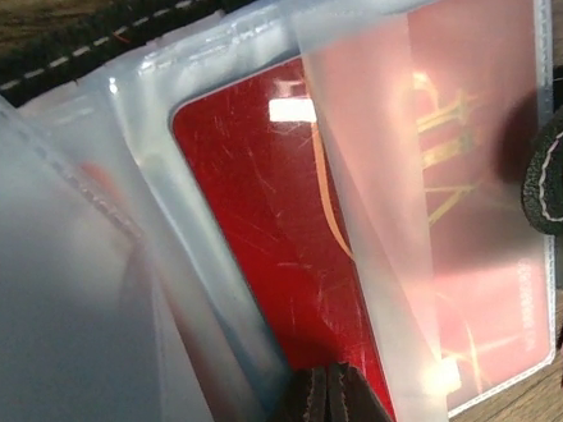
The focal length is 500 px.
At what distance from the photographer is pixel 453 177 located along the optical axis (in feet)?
0.262

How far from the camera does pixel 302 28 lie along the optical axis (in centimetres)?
6.3

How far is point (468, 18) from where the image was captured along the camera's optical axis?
2.75 inches

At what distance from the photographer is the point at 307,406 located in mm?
75

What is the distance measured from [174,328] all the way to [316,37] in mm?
45

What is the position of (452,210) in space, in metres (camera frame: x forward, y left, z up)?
(0.083, -0.029, 0.000)

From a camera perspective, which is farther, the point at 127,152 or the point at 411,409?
the point at 411,409

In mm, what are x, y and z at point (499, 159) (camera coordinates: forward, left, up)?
(81, -37, 9)

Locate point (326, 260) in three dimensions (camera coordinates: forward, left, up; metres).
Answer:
(0.078, -0.007, -0.008)

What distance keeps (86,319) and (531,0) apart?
7.7 centimetres

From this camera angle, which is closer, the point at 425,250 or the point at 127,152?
the point at 127,152

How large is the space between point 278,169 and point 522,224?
0.050m

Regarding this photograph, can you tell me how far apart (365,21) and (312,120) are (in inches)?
0.58

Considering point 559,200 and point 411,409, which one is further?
point 411,409

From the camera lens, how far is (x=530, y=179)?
7.4 centimetres

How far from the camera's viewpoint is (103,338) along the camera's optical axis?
6.7 cm

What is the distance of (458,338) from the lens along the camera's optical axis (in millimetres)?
97

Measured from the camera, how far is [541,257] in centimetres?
9.6

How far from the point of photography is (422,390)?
100mm
